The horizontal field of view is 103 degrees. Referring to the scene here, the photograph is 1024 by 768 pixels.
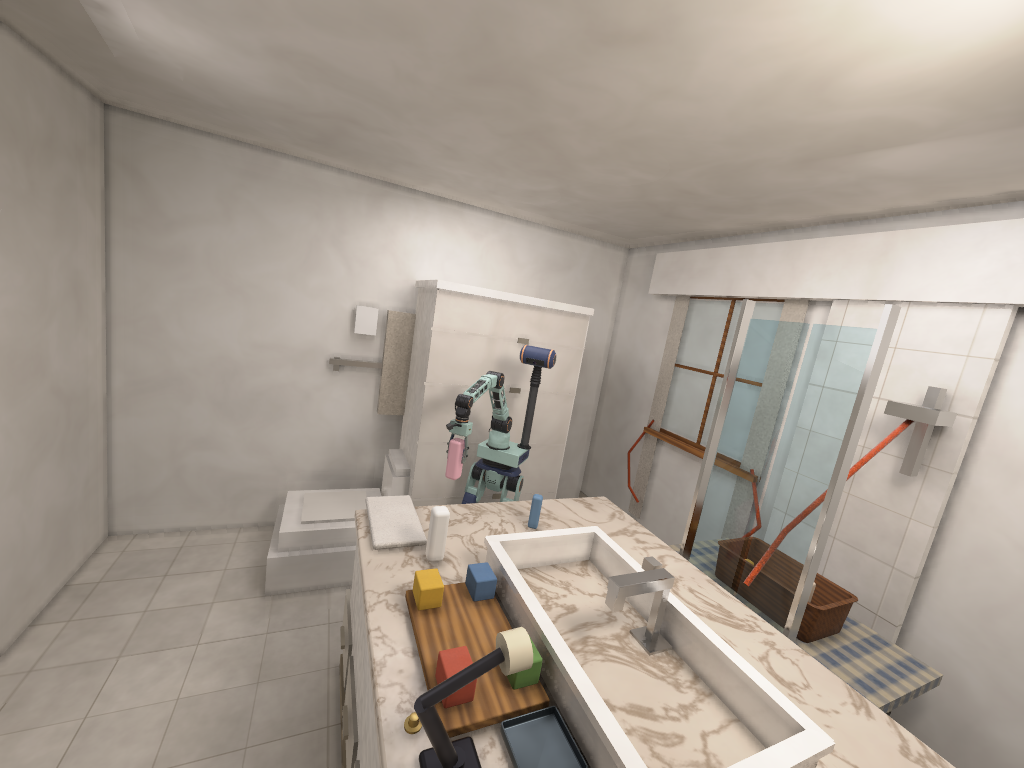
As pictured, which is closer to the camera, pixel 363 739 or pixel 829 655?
pixel 363 739

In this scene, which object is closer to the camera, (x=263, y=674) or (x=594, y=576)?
(x=594, y=576)

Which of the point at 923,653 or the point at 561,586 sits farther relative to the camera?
the point at 923,653

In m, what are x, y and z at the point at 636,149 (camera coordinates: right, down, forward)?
(0.542, -1.021, 1.760)

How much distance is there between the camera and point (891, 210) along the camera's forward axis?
1.967 meters

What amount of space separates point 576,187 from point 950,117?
1532 millimetres

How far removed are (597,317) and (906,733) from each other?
3.169 meters

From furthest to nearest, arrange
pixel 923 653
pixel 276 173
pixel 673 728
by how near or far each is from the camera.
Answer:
1. pixel 276 173
2. pixel 923 653
3. pixel 673 728

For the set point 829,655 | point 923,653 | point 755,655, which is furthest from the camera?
point 923,653

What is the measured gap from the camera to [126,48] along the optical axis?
5.267 feet

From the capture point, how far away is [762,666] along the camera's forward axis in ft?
4.450

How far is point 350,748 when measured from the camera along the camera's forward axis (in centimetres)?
144.6

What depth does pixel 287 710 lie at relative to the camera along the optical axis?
1792 mm

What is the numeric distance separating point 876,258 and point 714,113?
51.28 inches

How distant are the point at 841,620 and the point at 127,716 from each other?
9.977ft

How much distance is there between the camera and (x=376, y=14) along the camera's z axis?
3.849 feet

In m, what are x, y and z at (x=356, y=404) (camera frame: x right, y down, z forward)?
(-1.212, 0.160, 3.152)

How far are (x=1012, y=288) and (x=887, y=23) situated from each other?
1378 millimetres

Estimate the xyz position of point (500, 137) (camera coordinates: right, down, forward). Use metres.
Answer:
(-0.053, -1.135, 1.863)

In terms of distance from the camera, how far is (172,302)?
2564 mm

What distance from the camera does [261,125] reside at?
220.2cm

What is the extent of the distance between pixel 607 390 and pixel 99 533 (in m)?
3.938

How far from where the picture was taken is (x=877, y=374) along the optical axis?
4.629ft
